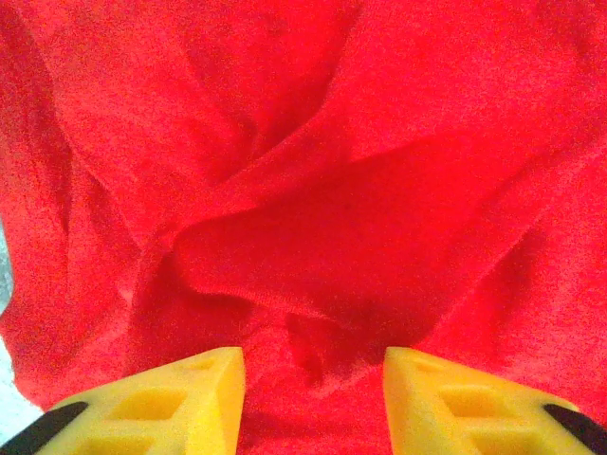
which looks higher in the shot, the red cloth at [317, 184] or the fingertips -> In the shot, the red cloth at [317, 184] appears higher than the fingertips.
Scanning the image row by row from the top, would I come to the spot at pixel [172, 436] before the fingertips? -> No.
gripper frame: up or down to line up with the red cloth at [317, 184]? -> It's up.
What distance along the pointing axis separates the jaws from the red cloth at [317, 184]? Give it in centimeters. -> About 3 centimeters, forward only.
